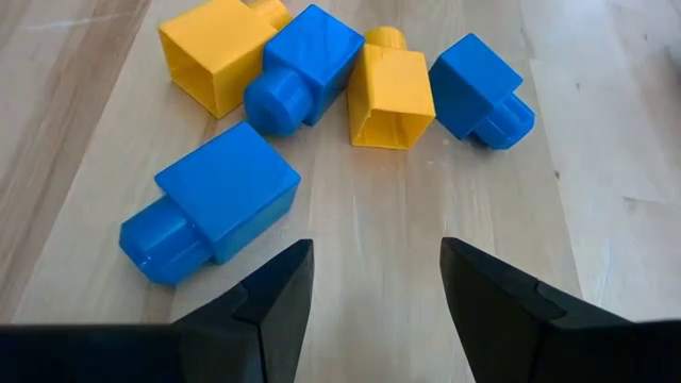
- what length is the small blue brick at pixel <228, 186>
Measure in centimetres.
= 5.8
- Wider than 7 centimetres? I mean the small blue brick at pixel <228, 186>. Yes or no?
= no
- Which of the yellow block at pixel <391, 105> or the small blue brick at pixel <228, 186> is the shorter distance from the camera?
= small blue brick
